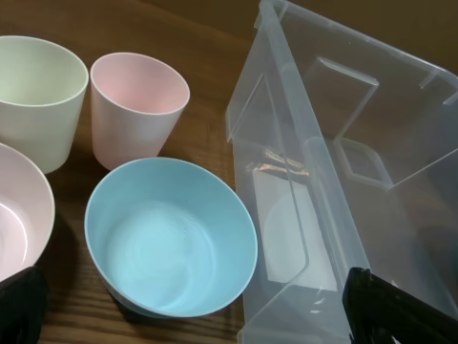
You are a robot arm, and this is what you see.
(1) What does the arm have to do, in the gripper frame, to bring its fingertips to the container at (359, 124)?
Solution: right by 223mm, then down by 56mm, then forward by 342mm
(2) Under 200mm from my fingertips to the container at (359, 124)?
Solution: nope
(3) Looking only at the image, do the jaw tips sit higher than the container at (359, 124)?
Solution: nope
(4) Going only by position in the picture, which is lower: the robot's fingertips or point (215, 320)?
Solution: point (215, 320)
